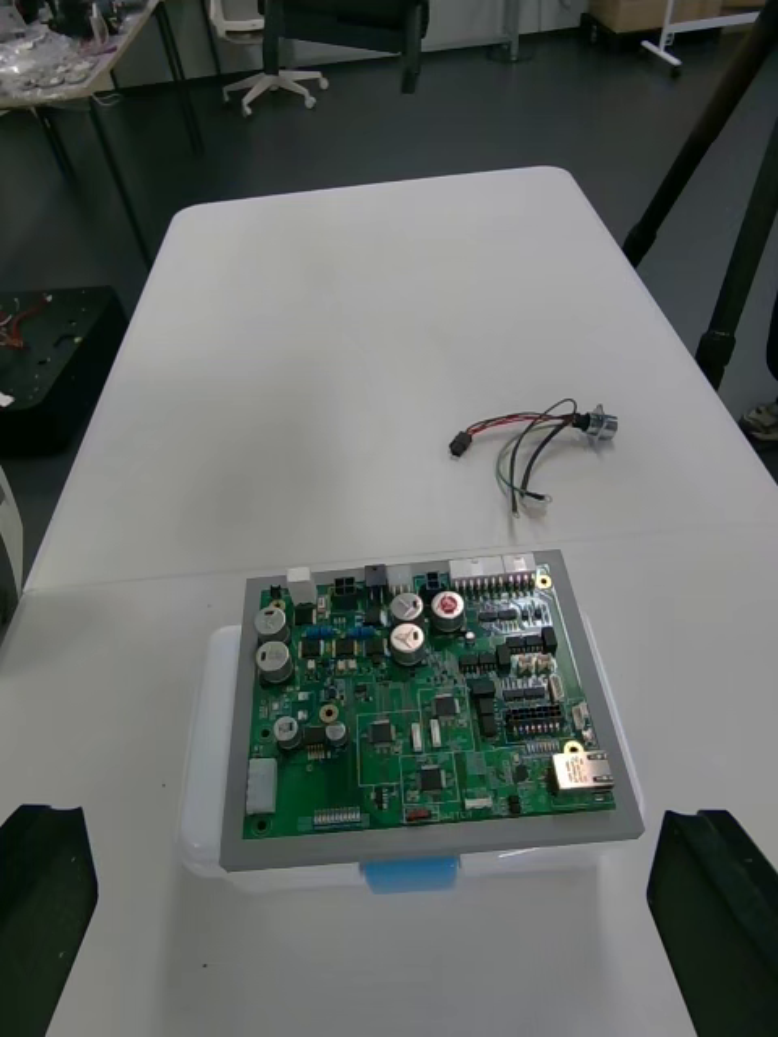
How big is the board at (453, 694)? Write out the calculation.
True span ≈ 17.1 cm
Edge pixels: (251, 707), (580, 686)
Span in pixels = sqrt((580 - 251)^2 + (707 - 686)^2) = 330 px
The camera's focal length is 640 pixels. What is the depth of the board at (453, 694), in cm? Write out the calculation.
Distance from the camera = focal length * true span / span in pixels = 640 * 17.1 / 330 = 33.2 cm
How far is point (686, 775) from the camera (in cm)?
42.3
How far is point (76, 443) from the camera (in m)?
1.90
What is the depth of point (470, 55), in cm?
428.2
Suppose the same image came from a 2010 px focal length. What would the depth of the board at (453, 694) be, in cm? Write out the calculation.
Distance from the camera = focal length * true span / span in pixels = 2010 * 17.1 / 330 = 104.2 cm
